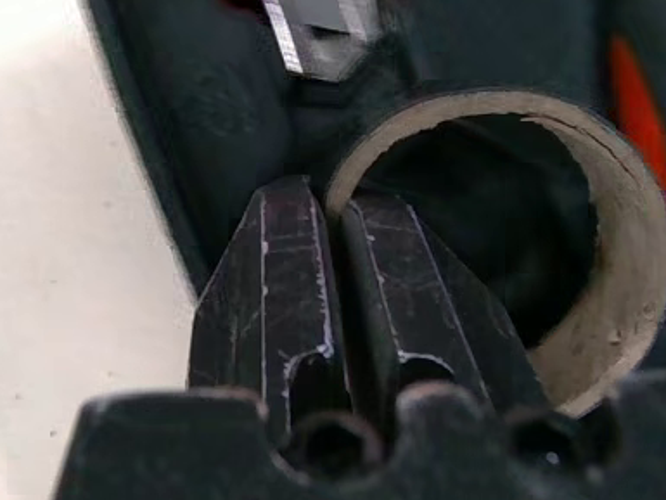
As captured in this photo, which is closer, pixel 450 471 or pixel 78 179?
pixel 450 471

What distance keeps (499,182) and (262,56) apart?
0.043 metres

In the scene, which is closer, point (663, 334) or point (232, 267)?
point (232, 267)

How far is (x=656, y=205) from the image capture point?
106mm

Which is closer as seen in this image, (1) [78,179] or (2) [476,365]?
(2) [476,365]

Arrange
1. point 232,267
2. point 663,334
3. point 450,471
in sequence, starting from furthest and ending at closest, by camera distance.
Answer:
point 663,334, point 232,267, point 450,471

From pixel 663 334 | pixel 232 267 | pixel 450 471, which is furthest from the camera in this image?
pixel 663 334

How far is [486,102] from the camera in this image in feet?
0.348

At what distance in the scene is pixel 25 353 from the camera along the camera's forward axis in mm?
131

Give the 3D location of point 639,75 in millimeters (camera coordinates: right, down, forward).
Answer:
(47, -27, 106)

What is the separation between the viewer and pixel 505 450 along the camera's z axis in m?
0.059

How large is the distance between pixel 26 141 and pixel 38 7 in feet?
0.087

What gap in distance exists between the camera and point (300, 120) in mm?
114

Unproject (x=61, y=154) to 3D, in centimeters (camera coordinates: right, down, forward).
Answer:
(-5.3, -1.9, 12.9)

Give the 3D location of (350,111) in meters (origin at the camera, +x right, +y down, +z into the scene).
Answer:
(0.003, -0.023, 0.113)

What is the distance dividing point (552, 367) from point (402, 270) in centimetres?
4.7

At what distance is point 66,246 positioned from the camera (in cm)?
13.0

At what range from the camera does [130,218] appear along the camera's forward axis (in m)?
0.129

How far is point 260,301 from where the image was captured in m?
0.072

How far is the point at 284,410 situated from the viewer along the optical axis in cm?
6.2

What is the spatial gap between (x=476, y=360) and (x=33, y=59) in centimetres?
10.5
